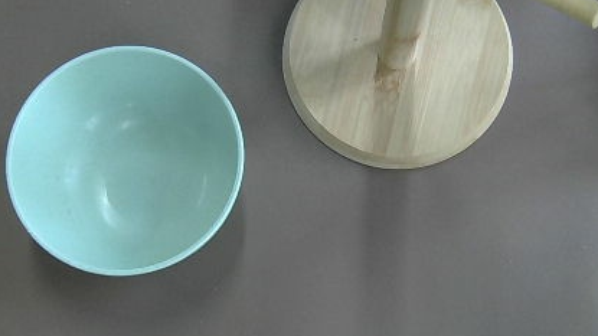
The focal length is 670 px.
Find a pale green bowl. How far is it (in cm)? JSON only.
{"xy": [124, 160], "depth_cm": 42.0}
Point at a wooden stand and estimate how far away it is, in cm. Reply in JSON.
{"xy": [399, 62], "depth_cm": 41.9}
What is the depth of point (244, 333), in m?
0.42
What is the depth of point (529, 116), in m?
0.44
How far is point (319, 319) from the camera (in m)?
0.42
